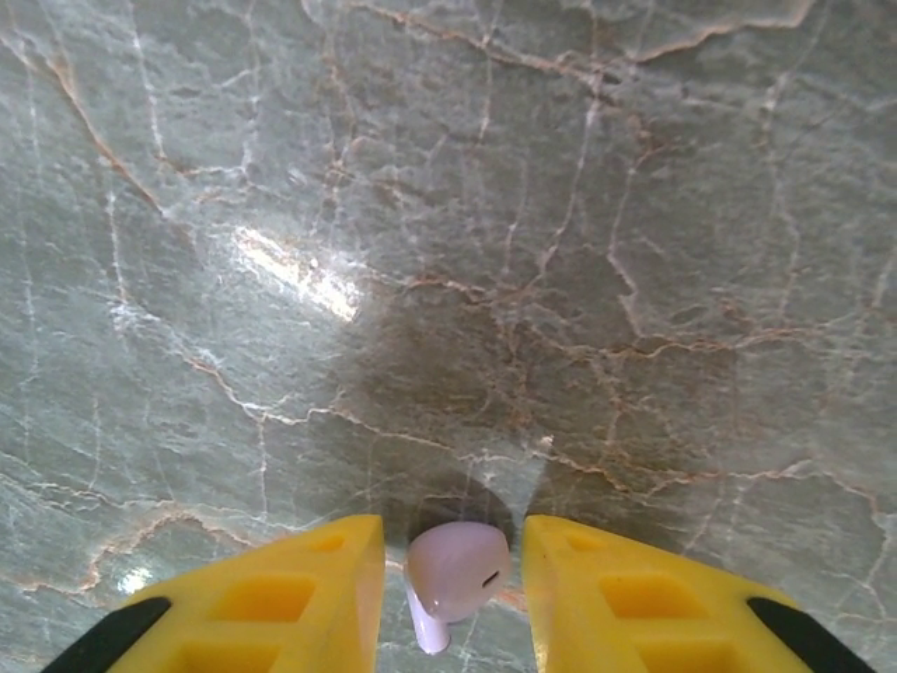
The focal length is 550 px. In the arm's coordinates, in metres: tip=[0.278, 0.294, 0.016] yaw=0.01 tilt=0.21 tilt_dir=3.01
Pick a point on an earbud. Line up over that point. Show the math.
Earbud: at (459, 561)
Spot straight below the gripper: (456, 538)
Offset right in the picture: about 0.001 m
Offset up in the picture: about 0.002 m
Picture right, in the arm's axes = (cos(yaw), sin(yaw)) = (cos(0.01), sin(0.01)) = (1.000, 0.010)
Picture up, in the arm's axes = (-sin(yaw), cos(yaw)) = (-0.010, 1.000)
Move = offset right * picture right + offset up * picture up = 0.001 * (1.000, 0.010) + 0.002 * (-0.010, 1.000) = (0.001, 0.002) m
Target = tip + move = (0.278, 0.294) + (0.001, 0.002) = (0.279, 0.296) m
Length of the move = sqrt(0.001^2 + 0.002^2) = 0.002 m
Lined up already (within 0.02 m)? 0.002 < 0.02, so yes
